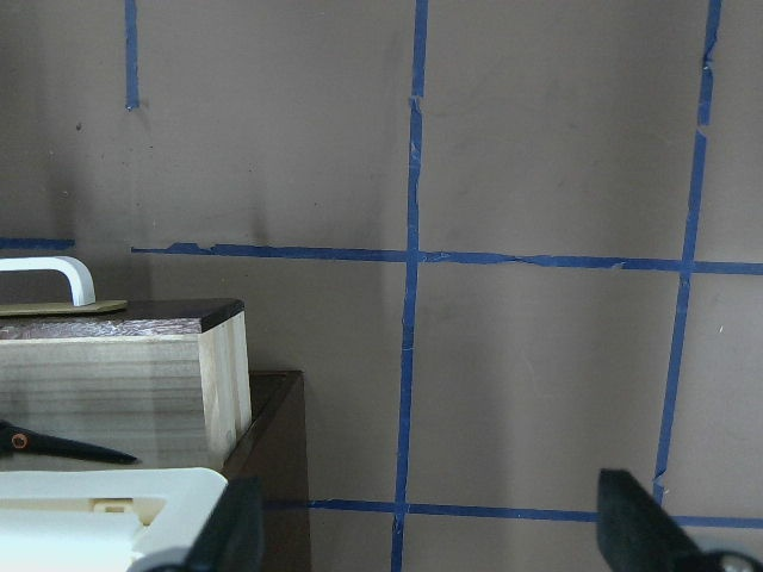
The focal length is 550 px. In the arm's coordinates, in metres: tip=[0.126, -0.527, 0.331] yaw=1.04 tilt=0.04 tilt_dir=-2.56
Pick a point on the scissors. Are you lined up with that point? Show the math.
Scissors: at (17, 440)
Going straight down, the gripper lands at: (412, 315)
Offset right in the picture ≈ -0.249 m
Offset up in the picture ≈ -0.049 m
Picture right, in the arm's axes = (cos(yaw), sin(yaw)) = (cos(1.04), sin(1.04)) = (0.506, 0.862)
Picture up, in the arm's axes = (-sin(yaw), cos(yaw)) = (-0.862, 0.506)
Move = offset right × picture right + offset up × picture up = -0.249 × (0.506, 0.862) + (-0.049) × (-0.862, 0.506) = (-0.084, -0.239) m
New position = tip + move = (0.126, -0.527) + (-0.084, -0.239) = (0.042, -0.766) m
Distance to move = √((-0.084)² + (-0.239)²) = 0.253 m
Lined up (within 0.02 m)? 0.253 ≥ 0.02, so no
